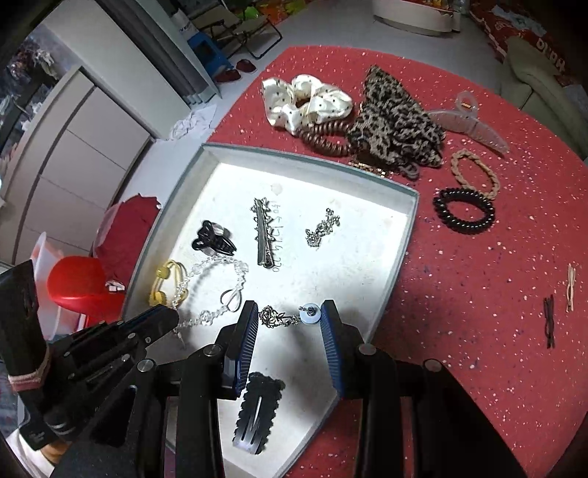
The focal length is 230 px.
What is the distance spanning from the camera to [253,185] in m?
0.208

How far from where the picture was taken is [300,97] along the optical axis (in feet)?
0.671

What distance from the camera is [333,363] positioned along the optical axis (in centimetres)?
8.1

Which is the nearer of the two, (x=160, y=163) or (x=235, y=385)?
(x=235, y=385)

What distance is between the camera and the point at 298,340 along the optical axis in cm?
16.2

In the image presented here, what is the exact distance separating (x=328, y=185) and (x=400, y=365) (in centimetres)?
14.8

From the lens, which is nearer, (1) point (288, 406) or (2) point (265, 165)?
(1) point (288, 406)

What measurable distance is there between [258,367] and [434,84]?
390 mm

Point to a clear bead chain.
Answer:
(216,264)

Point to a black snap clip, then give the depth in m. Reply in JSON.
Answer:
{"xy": [257, 415], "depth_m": 0.149}

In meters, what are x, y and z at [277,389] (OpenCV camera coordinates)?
(-0.008, 0.108, 0.152)

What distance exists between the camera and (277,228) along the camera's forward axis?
0.621ft

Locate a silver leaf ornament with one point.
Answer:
(275, 317)

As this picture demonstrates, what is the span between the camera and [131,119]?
3.140 feet

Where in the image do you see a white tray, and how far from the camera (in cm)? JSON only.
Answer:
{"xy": [176, 206], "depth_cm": 21.0}

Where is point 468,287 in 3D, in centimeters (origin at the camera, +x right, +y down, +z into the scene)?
(14.5, 3.0, 13.8)

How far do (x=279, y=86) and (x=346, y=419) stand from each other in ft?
0.991

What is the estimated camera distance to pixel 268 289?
0.178 meters

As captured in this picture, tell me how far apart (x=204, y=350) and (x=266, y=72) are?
14.33 inches

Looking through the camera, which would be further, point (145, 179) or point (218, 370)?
point (145, 179)

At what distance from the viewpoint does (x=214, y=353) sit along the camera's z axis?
77 millimetres
